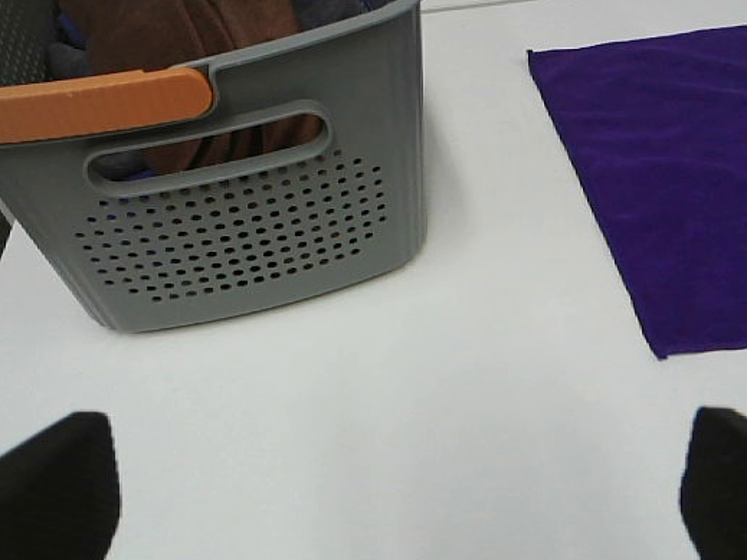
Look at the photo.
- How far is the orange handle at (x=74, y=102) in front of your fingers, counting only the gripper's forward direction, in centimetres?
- 21.5 centimetres
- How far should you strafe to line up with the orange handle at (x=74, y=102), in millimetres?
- left by 138 millimetres
